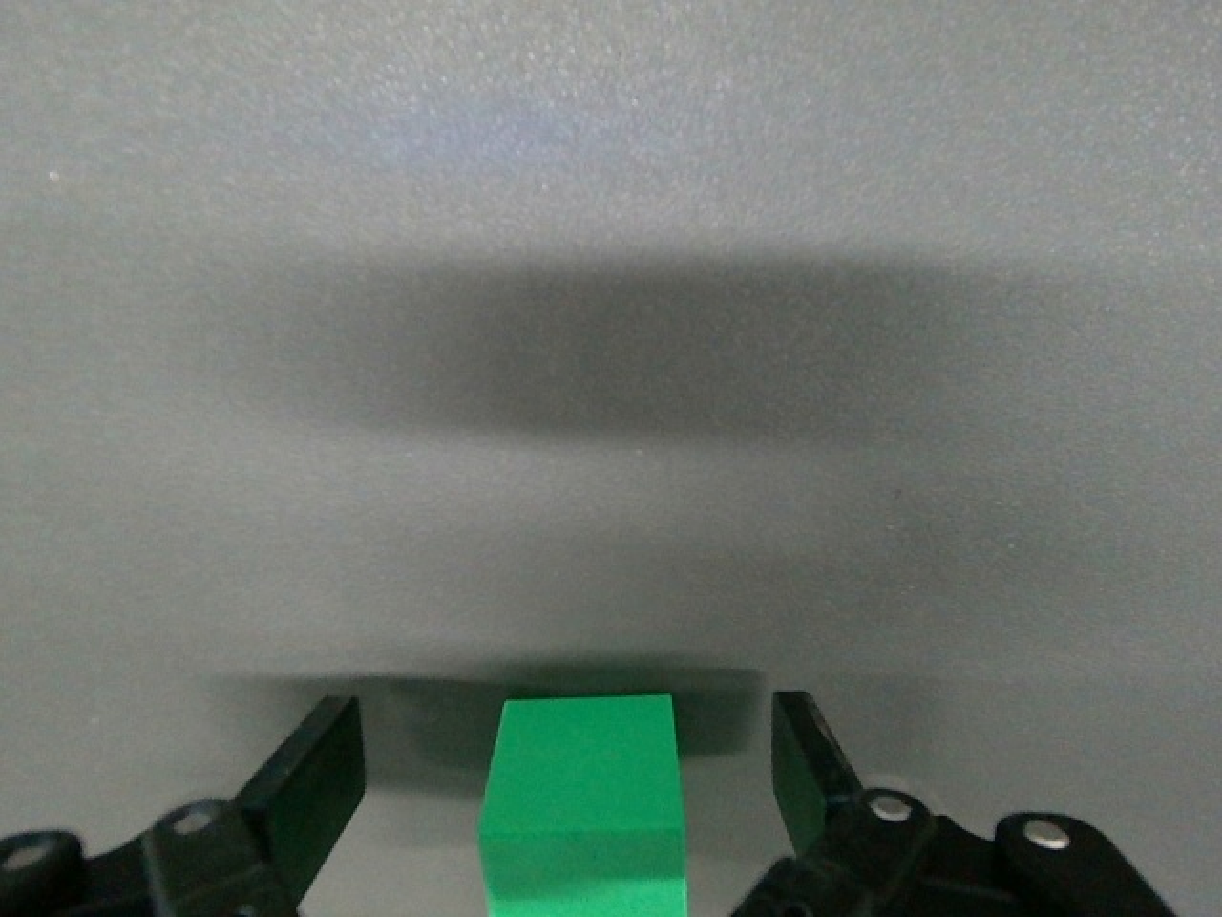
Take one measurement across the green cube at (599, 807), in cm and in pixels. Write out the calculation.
Actual span ≈ 3.4 cm
Edge pixels: (484, 811), (683, 805)
Span in the image = √((683 − 484)² + (811 − 805)²) = 199 px
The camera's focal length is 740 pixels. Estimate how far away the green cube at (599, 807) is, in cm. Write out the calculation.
Distance from the camera = focal length × actual span / span in the image = 740 × 3.4 / 199 = 12.6 cm
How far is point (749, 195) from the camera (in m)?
0.119
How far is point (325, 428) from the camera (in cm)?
13.2
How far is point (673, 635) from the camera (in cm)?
14.6
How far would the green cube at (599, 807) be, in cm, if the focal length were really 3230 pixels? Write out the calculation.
Distance from the camera = focal length × actual span / span in the image = 3230 × 3.4 / 199 = 55.2 cm
